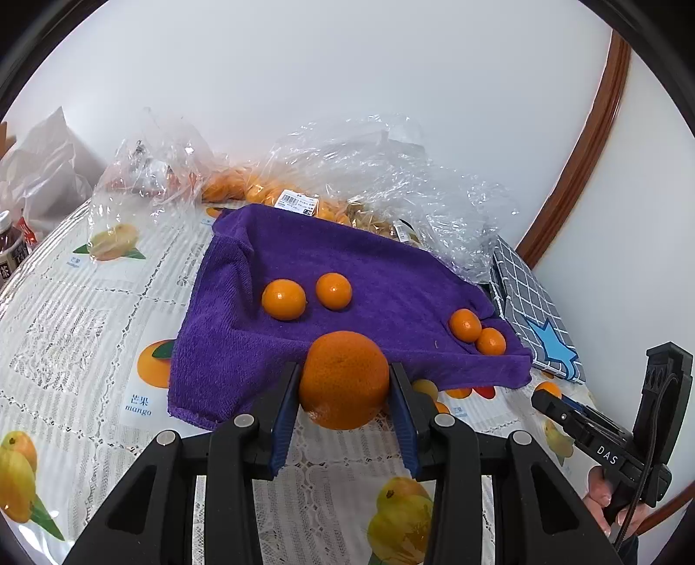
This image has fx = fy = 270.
[request] what is distance of the spot at pixel (160, 448) to the camera
I need it in cm. Reply in plain English.
[reply] From the lens, the spot at pixel (160, 448) is about 5.8 cm away.
[request] Which of the two, the spot at pixel (226, 315) or the spot at pixel (168, 224), is further from the camera? Reply in plain English.
[reply] Between the spot at pixel (226, 315) and the spot at pixel (168, 224), the more distant from the lens is the spot at pixel (168, 224).
[request] Is the distance from the camera to the spot at pixel (153, 361) smaller than the distance from the camera to the spot at pixel (423, 345)? Reply YES or NO.
[reply] YES
[request] Find the depth of the spot at pixel (196, 342). I need it in cm. Reply in plain English.
[reply] The range from the camera to the spot at pixel (196, 342) is 14.2 cm.
[request] Estimate depth: the spot at pixel (356, 163). I need it in cm. Reply in plain English.
[reply] Looking through the camera, the spot at pixel (356, 163) is about 41.4 cm away.
[request] Calculate the distance from the spot at pixel (226, 315) to the spot at pixel (153, 361). I need it in cm. Reply in plain English.
[reply] The segment joining the spot at pixel (226, 315) and the spot at pixel (153, 361) has a length of 6.1 cm.
